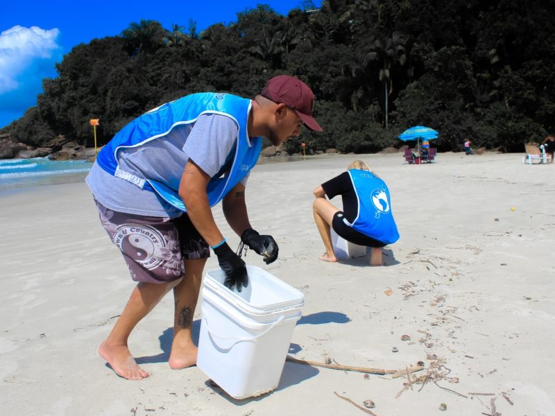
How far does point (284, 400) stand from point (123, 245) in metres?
1.11

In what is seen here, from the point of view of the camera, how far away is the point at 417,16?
3786 cm

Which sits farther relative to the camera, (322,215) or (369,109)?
(369,109)

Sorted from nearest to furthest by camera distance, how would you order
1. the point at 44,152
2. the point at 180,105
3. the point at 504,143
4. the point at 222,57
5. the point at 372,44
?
the point at 180,105, the point at 504,143, the point at 372,44, the point at 222,57, the point at 44,152

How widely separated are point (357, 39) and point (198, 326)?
148 ft

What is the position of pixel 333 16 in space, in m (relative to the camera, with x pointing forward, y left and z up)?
(54.75, -6.06, 20.91)

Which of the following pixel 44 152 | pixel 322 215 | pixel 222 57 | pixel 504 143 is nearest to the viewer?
pixel 322 215

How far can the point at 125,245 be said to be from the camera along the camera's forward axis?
2509 millimetres

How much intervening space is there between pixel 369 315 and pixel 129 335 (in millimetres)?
1605

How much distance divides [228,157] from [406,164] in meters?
19.8

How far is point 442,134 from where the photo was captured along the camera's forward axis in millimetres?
33785

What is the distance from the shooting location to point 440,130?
3438cm

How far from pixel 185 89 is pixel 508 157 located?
3859 cm

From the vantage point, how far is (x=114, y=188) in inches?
99.3

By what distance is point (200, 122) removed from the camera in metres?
2.32

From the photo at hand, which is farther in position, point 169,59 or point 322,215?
point 169,59

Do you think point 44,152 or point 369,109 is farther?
point 44,152

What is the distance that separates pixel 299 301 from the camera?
228 cm

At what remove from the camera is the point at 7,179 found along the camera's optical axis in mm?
24667

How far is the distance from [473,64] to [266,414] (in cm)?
3662

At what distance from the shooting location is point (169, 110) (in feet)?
8.20

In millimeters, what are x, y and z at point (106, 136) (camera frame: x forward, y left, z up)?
(57500, 20038, 8414)

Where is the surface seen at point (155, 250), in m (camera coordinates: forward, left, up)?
(2.51, 0.62, -0.22)
